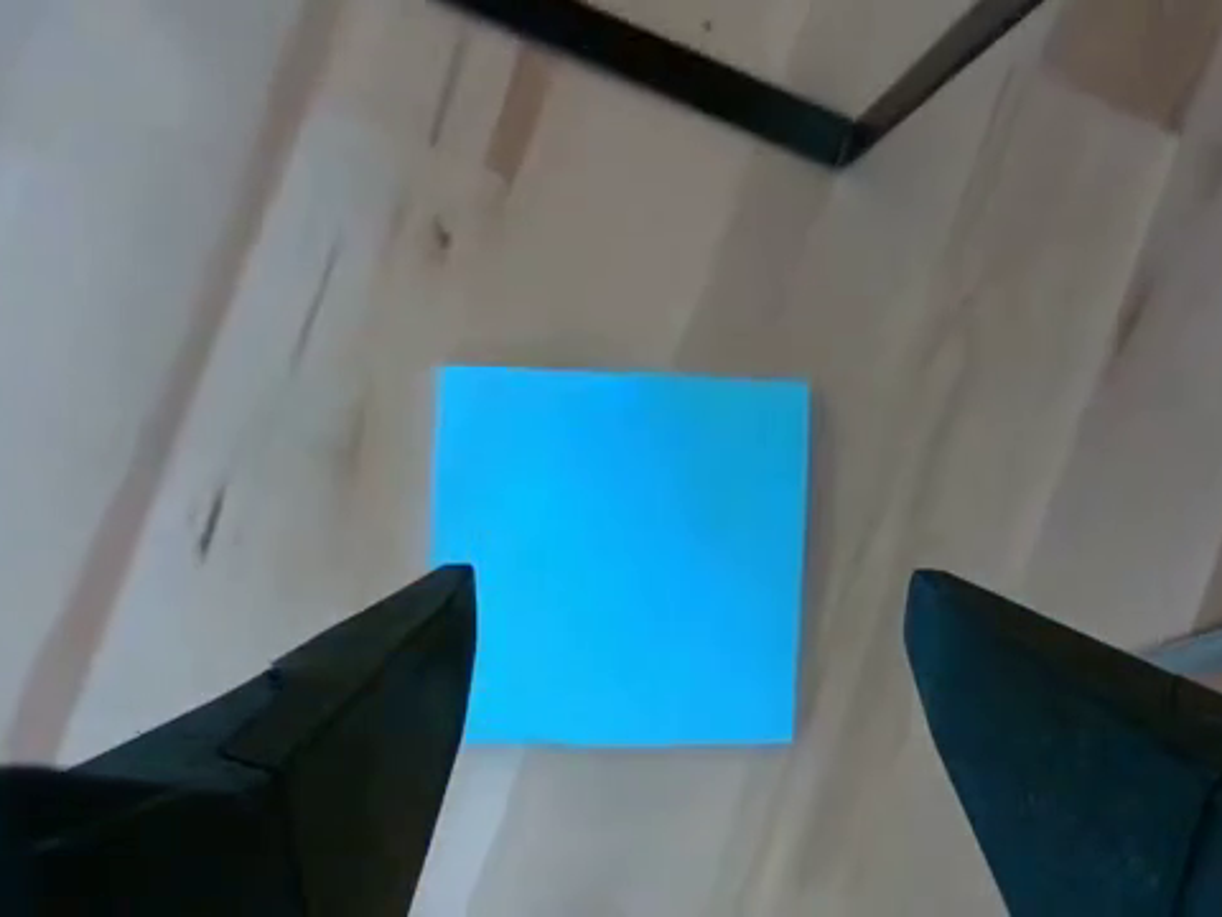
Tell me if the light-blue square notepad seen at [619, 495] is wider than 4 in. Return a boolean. false
